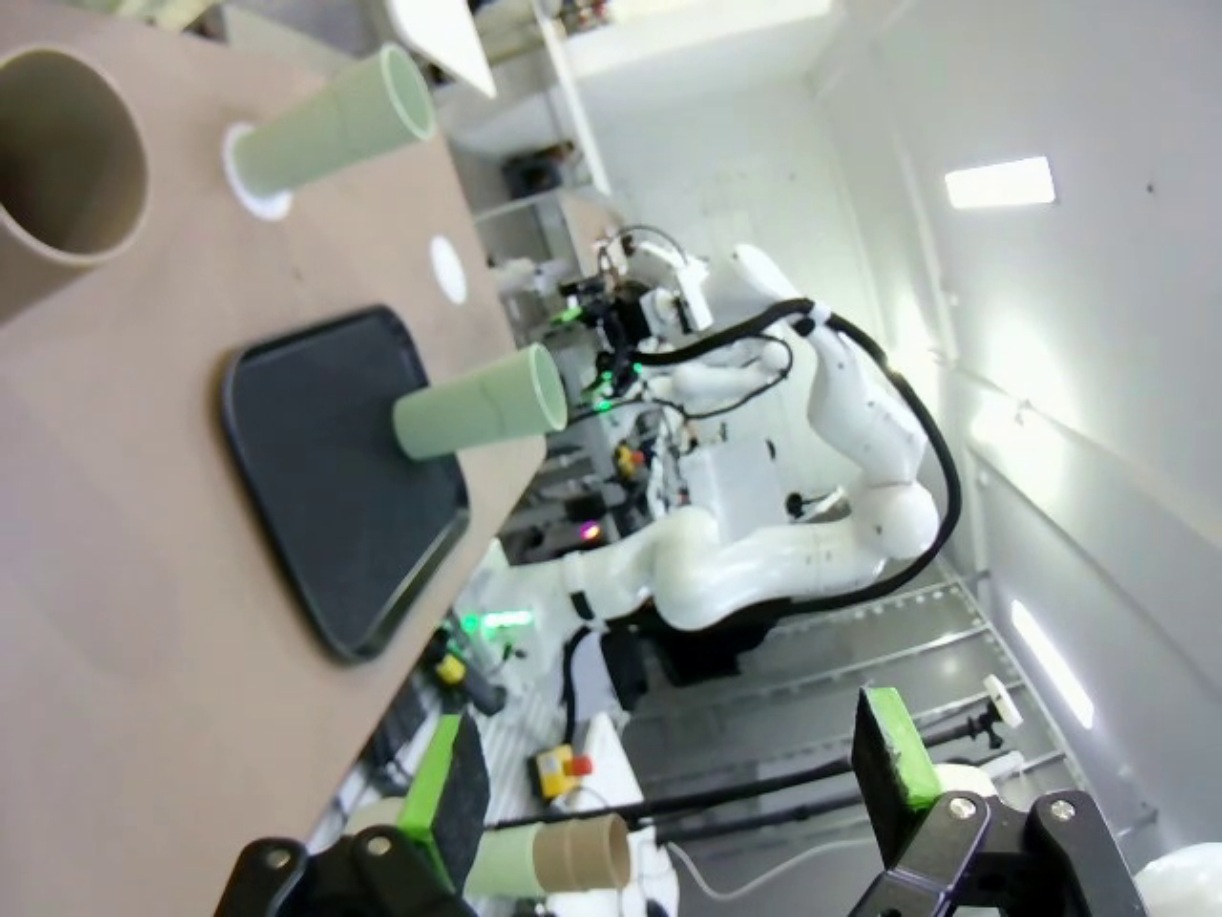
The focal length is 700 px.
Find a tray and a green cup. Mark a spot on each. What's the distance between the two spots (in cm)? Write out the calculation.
Tray: at (344, 488), depth ~ 56.9 cm
Green cup: at (482, 402), depth ~ 65.0 cm
Difference across the image ~ 13.3 cm
Depth difference = 65.0 - 56.9 = 8.1 cm
Straight-line distance = sqrt(difference across the image**2 + depth difference**2) = sqrt(13.3**2 + 8.1**2) = 15.6 cm
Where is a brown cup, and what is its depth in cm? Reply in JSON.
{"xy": [67, 151], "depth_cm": 19.0}
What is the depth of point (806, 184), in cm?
477.0
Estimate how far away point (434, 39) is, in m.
1.154
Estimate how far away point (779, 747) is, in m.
3.688
